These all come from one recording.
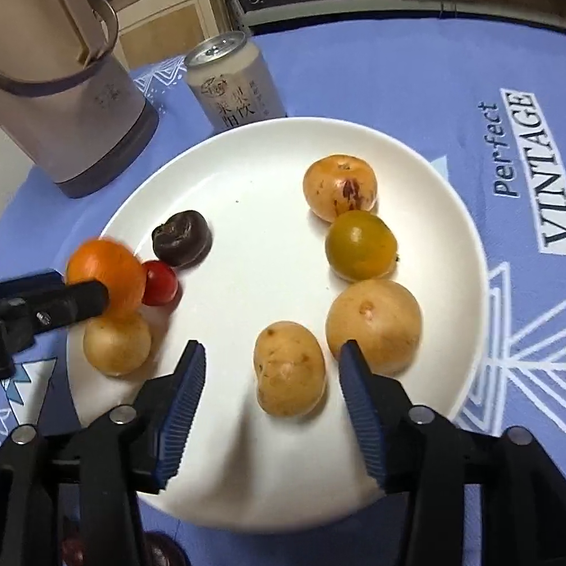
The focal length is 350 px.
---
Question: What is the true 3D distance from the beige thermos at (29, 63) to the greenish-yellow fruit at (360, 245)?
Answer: 0.31m

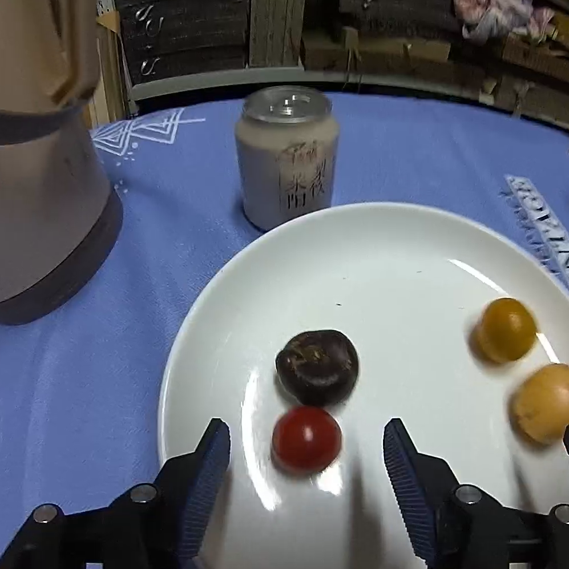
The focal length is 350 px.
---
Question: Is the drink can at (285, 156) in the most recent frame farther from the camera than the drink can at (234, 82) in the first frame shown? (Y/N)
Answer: N

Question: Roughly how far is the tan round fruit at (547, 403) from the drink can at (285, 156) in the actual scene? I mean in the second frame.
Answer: 0.19m

